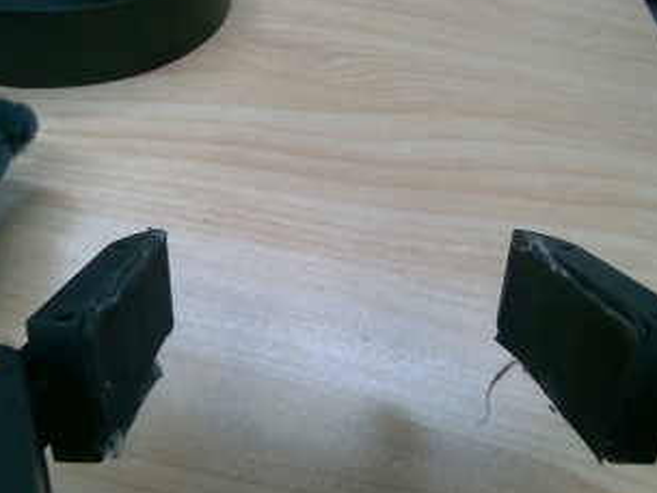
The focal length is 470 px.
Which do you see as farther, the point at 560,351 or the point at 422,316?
the point at 422,316

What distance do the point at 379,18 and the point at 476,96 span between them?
66 millimetres

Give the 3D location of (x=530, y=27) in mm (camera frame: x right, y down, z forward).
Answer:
(105, -114, 250)

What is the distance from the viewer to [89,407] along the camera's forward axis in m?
0.066

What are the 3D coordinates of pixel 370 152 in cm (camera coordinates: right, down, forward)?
(1.5, -3.5, 17.6)

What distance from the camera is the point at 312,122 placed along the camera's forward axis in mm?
180

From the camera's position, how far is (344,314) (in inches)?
5.35

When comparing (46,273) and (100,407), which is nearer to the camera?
(100,407)

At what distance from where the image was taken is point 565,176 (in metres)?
0.187

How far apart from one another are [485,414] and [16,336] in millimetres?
124

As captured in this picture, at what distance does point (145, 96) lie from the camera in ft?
0.564

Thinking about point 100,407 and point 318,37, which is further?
point 318,37

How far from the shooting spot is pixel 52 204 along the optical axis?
0.455ft

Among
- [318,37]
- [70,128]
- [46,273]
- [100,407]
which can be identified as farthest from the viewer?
[318,37]

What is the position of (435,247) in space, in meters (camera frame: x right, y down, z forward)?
(0.035, 0.000, 0.156)

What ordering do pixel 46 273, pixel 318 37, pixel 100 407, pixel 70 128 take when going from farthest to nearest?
pixel 318 37 > pixel 70 128 > pixel 46 273 > pixel 100 407

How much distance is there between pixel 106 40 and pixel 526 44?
19.5 centimetres

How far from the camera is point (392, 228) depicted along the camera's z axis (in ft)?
0.516

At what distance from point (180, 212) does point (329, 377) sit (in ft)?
0.224

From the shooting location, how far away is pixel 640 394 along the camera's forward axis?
0.071 m

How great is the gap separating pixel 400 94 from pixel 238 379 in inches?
5.39

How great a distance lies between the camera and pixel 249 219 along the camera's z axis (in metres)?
0.149

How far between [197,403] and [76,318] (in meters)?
0.058
